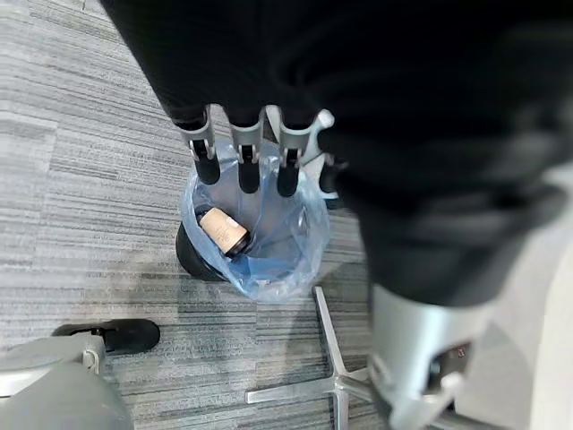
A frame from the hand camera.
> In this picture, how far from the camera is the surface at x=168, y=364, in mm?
about 557 mm
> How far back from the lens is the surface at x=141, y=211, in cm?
about 57.8 cm
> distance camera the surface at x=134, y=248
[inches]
about 22.1 in
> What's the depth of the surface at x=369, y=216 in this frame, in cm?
about 6.6 cm
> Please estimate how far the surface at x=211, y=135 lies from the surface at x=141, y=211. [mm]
about 499 mm
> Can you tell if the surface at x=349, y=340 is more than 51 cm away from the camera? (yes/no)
yes
